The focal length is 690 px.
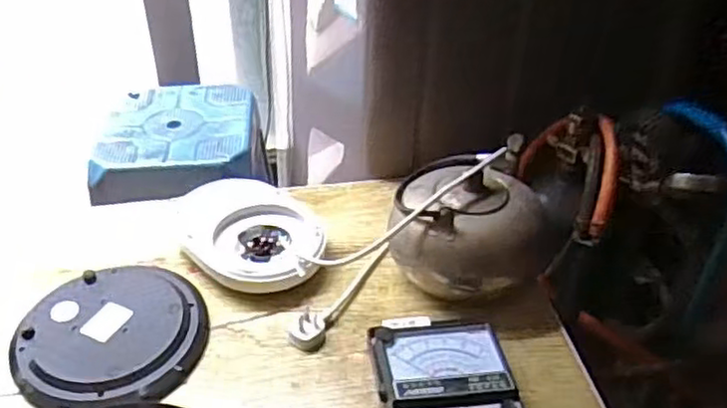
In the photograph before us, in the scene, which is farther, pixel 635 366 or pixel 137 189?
pixel 137 189

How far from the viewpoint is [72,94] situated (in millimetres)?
2428

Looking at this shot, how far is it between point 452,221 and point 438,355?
0.140m

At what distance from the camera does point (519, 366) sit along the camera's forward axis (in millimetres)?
701

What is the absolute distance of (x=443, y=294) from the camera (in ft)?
2.448

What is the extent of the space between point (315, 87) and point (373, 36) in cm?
37.6

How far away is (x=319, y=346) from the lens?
717 millimetres

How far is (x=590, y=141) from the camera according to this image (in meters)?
0.864

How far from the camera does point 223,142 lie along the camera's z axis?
1055 millimetres

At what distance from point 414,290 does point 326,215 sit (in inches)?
7.34

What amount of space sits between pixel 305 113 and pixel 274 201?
437mm

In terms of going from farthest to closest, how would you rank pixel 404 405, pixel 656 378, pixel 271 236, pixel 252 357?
pixel 656 378
pixel 271 236
pixel 252 357
pixel 404 405

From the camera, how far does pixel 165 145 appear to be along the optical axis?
105.2 centimetres

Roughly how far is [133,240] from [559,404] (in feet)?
4.295

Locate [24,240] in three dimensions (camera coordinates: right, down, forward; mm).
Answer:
(-866, 92, 1659)

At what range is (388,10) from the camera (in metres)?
0.851

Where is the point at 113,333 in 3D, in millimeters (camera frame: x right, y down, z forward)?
(-266, 138, 701)

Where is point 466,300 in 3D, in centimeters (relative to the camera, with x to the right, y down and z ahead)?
(10.5, 10.1, 74.6)

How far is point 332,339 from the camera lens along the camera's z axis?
0.726 m

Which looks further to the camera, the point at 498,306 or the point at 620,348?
the point at 620,348

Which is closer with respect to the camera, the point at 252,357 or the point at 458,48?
the point at 252,357

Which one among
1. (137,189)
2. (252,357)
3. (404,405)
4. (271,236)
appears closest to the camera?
(404,405)

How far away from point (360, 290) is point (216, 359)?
0.602ft
